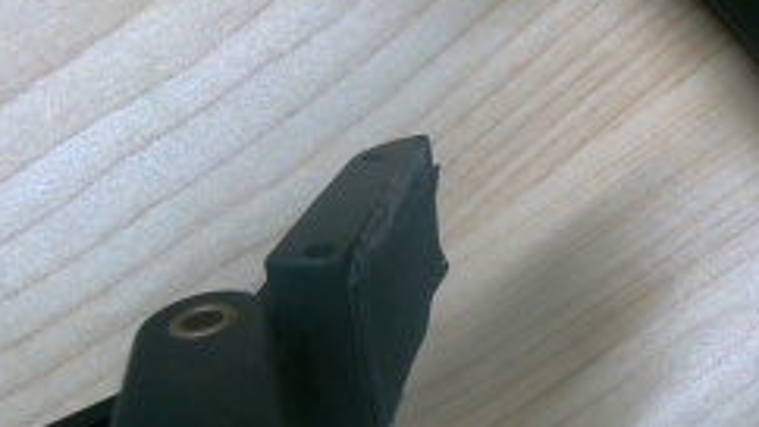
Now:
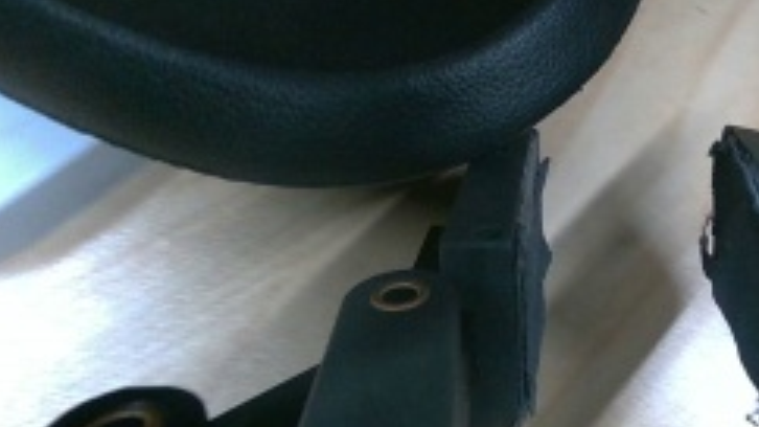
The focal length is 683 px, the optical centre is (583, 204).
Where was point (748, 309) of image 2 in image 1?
on the gripper
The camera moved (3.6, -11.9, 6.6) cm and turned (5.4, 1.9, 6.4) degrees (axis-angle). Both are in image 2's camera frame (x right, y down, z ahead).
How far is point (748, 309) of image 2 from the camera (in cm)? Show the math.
In image 1: it moves with the camera, so can't triangulate
Depth by eye ≈ 8.6 cm
